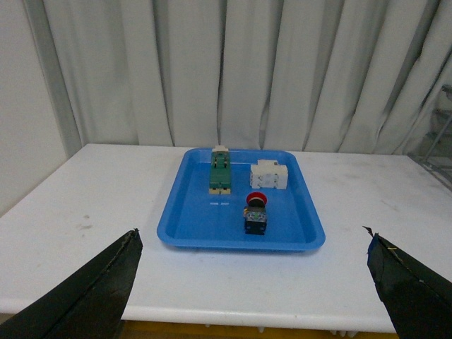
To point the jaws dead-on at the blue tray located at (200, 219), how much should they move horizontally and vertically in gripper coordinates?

left: 2.1 inches and down: 10.0 inches

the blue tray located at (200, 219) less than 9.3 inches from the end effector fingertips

no

